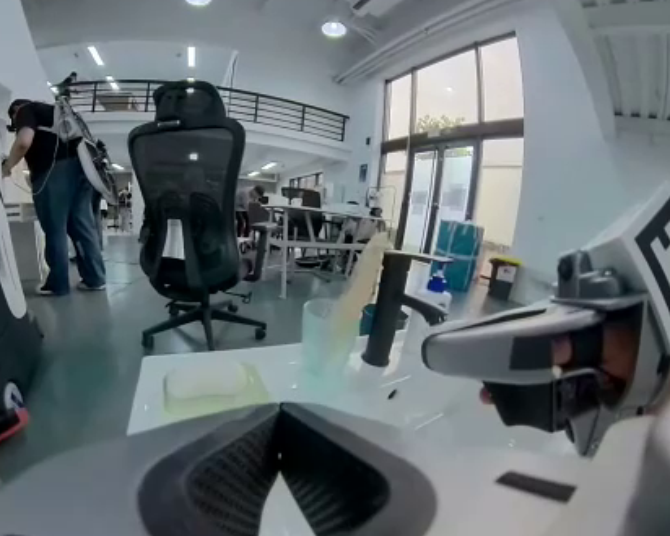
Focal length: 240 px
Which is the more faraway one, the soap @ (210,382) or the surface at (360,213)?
The surface at (360,213) is farther.
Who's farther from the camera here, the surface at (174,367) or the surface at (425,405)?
The farther one is the surface at (425,405).
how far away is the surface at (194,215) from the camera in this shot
Close to 81.0 centimeters.
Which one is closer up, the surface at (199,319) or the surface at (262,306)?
The surface at (199,319) is nearer the lens.
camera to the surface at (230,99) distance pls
It's roughly 452.5 centimeters from the lens.
